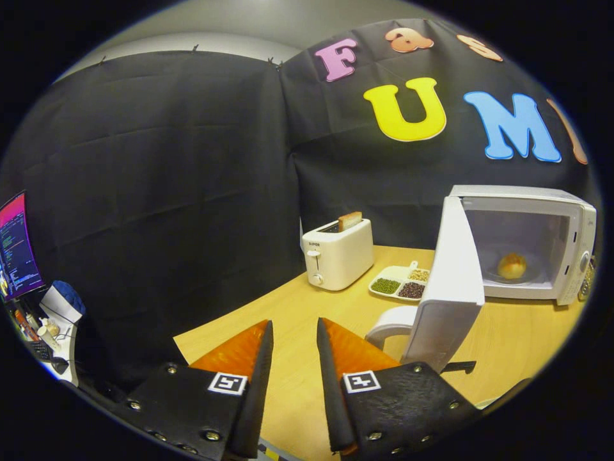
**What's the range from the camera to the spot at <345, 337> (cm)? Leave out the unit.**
11

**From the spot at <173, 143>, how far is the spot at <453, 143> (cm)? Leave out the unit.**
97

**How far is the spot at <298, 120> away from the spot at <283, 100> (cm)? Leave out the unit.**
16

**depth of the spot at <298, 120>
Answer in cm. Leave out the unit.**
90

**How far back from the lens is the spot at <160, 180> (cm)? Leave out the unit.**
57

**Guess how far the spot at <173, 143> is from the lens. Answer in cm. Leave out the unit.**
58

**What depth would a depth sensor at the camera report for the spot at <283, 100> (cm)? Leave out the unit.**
88

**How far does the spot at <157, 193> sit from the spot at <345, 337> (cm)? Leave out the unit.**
73

